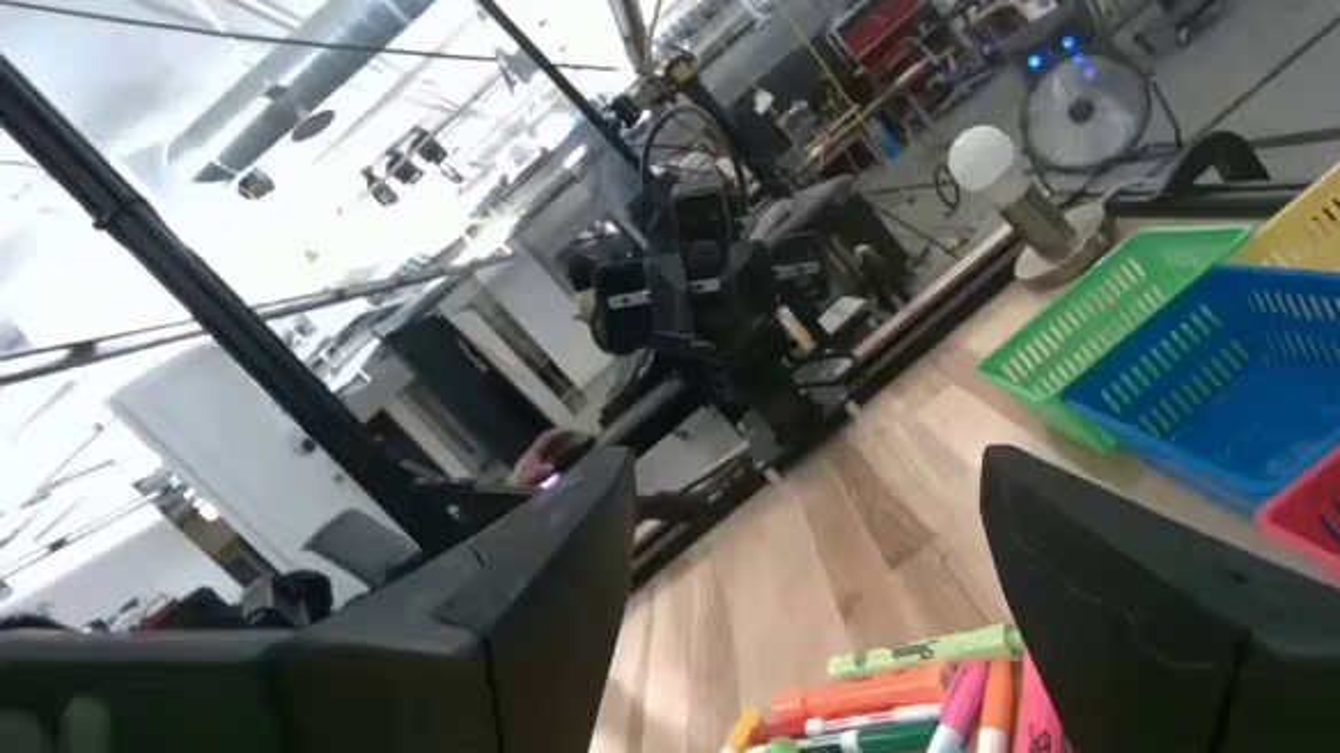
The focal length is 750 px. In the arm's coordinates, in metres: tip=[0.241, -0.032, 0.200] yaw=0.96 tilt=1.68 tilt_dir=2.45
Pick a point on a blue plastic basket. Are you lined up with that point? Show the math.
Blue plastic basket: at (1281, 350)
Where the gripper would land if lowered vertically: below the picture
Offset right in the picture ≈ 0.193 m
Offset up in the picture ≈ 0.275 m
Picture right, in the arm's axes = (cos(yaw), sin(yaw)) = (cos(0.96), sin(0.96)) = (0.574, 0.819)
Picture up, in the arm's axes = (-sin(yaw), cos(yaw)) = (-0.819, 0.574)
Move = offset right × picture right + offset up × picture up = 0.193 × (0.574, 0.819) + 0.275 × (-0.819, 0.574) = (-0.114, 0.316) m
Goal = tip + move = (0.241, -0.032) + (-0.114, 0.316) = (0.127, 0.284) m
Distance to move = √((-0.114)² + 0.316²) = 0.336 m
Lined up (within 0.02 m)? 0.336 ≥ 0.02, so no
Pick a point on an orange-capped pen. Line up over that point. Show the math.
Orange-capped pen: at (834, 699)
Where the gripper would land if lowered vertically: below the picture
Offset right in the picture ≈ -0.108 m
Offset up in the picture ≈ 0.252 m
Picture right, in the arm's axes = (cos(yaw), sin(yaw)) = (cos(0.96), sin(0.96)) = (0.574, 0.819)
Picture up, in the arm's axes = (-sin(yaw), cos(yaw)) = (-0.819, 0.574)
Move = offset right × picture right + offset up × picture up = -0.108 × (0.574, 0.819) + 0.252 × (-0.819, 0.574) = (-0.268, 0.056) m
Goal = tip + move = (0.241, -0.032) + (-0.268, 0.056) = (-0.027, 0.024) m
Distance to move = √((-0.268)² + 0.056²) = 0.274 m
Lined up already (within 0.02 m)? 0.274 ≥ 0.02, so no
